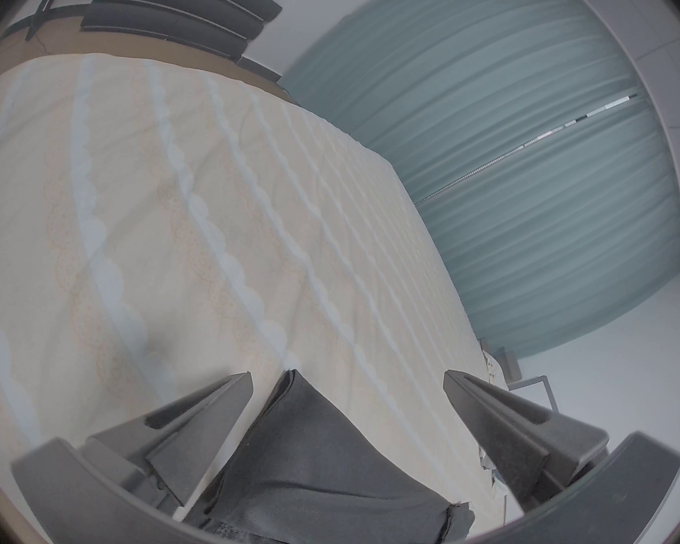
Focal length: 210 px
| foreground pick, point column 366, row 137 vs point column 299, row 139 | point column 299, row 139 |
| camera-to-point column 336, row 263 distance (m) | 0.254 |
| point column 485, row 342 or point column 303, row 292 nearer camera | point column 303, row 292 |
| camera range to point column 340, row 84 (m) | 1.299 |
